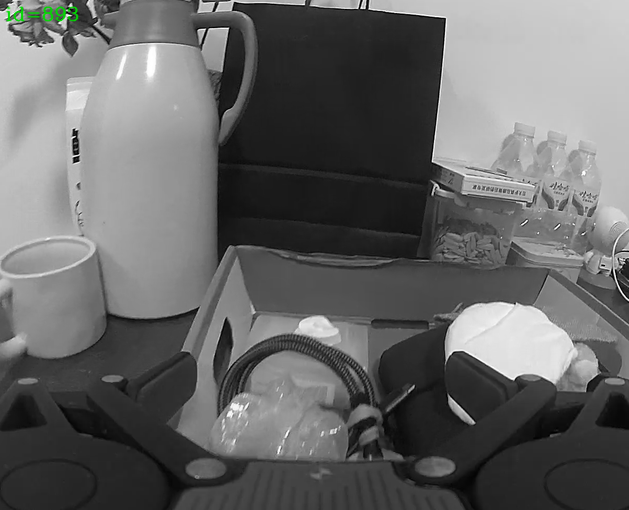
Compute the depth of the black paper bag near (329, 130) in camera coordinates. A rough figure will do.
Roughly 43 cm.
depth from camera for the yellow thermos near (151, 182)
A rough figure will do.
I'd estimate 30 cm.
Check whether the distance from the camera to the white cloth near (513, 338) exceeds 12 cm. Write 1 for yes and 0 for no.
1
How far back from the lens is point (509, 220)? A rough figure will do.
Its depth is about 42 cm.
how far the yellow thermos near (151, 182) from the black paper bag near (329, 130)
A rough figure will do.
21 cm or so.
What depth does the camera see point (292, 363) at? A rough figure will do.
That's 24 cm.
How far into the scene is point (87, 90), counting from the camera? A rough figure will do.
36 cm, roughly.
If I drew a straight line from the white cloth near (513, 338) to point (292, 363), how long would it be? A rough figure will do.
Somewhere around 14 cm.
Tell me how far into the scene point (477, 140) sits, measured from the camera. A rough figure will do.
52 cm or so.
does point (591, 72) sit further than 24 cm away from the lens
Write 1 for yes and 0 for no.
1
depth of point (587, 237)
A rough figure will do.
Point (587, 237) sits about 52 cm away.
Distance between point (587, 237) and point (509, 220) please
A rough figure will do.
Around 23 cm, point to point.
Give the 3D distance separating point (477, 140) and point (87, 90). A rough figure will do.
Just about 52 cm.
